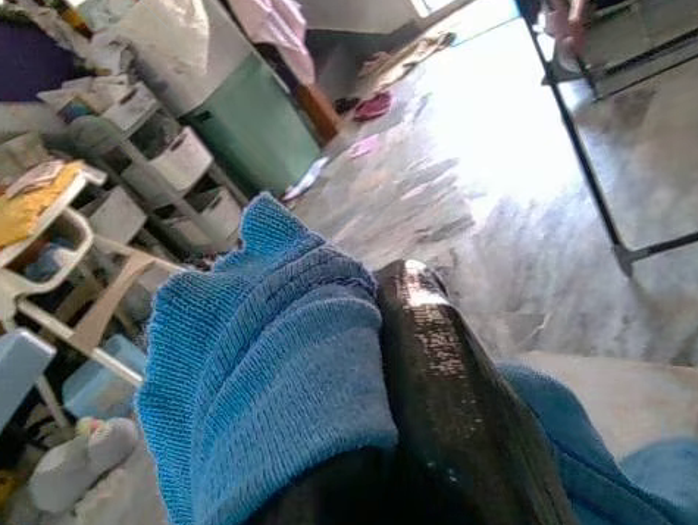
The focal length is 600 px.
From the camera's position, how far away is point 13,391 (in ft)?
1.934

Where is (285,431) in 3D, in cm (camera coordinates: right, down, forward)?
(-0.6, 1.7, 6.0)

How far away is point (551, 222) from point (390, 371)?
1.367m

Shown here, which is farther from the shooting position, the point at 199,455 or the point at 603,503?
the point at 603,503

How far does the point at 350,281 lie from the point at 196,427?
1.13 inches

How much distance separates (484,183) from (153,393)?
1.630m

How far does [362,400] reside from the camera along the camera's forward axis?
0.062 metres

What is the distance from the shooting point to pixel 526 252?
4.380 feet

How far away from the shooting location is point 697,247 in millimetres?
1072

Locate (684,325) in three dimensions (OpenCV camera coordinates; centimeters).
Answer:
(54.8, 10.4, 97.9)

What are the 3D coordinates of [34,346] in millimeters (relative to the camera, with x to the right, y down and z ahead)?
(-335, 89, 618)

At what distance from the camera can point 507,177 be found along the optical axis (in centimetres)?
159.0

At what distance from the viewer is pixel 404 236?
1.678 m

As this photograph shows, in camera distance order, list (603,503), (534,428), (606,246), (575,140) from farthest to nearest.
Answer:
1. (606,246)
2. (575,140)
3. (603,503)
4. (534,428)

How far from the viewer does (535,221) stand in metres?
1.390

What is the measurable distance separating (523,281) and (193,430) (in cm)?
126.0

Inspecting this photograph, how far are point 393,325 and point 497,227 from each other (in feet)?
4.702

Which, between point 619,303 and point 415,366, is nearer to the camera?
point 415,366

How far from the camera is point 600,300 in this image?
3.663 ft

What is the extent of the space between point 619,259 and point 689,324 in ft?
0.590

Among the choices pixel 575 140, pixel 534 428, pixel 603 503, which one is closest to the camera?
pixel 534 428

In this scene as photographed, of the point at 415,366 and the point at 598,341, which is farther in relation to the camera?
the point at 598,341

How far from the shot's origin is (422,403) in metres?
0.062
